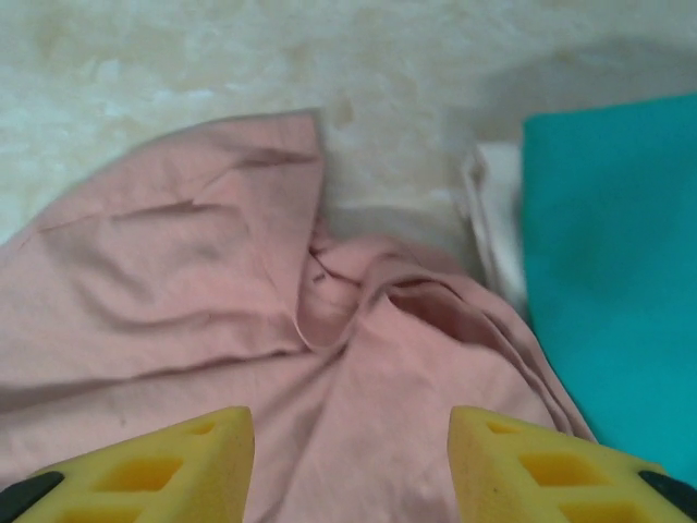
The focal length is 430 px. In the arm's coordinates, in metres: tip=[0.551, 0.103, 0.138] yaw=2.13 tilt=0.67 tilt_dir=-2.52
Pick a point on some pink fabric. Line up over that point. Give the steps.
Pink fabric: at (180, 289)
Going straight down, the gripper lands at: (362, 391)
Error right in the picture ≈ -0.096 m
Error up in the picture ≈ 0.053 m
Picture right, in the arm's axes = (cos(yaw), sin(yaw)) = (cos(2.13), sin(2.13)) = (-0.531, 0.848)
Picture up, in the arm's axes = (-sin(yaw), cos(yaw)) = (-0.848, -0.531)
Move = error right × picture right + error up × picture up = -0.096 × (-0.531, 0.848) + 0.053 × (-0.848, -0.531) = (0.006, -0.110) m
Target = tip + move = (0.551, 0.103) + (0.006, -0.110) = (0.557, -0.007) m
Length of the move = √(0.006² + (-0.110)²) = 0.110 m
Lined up before moving (within 0.02 m)? 0.110 ≥ 0.02, so no
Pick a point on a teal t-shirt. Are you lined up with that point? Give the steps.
Teal t-shirt: at (611, 173)
Going straight down, the gripper lands at: (362, 391)
Error right in the picture ≈ 0.102 m
Error up in the picture ≈ 0.086 m
Picture right, in the arm's axes = (cos(yaw), sin(yaw)) = (cos(2.13), sin(2.13)) = (-0.531, 0.848)
Picture up, in the arm's axes = (-sin(yaw), cos(yaw)) = (-0.848, -0.531)
Move = error right × picture right + error up × picture up = 0.102 × (-0.531, 0.848) + 0.086 × (-0.848, -0.531) = (-0.127, 0.041) m
Target = tip + move = (0.551, 0.103) + (-0.127, 0.041) = (0.424, 0.144) m
Length of the move = √((-0.127)² + 0.041²) = 0.133 m
Lined up (within 0.02 m)? 0.133 ≥ 0.02, so no
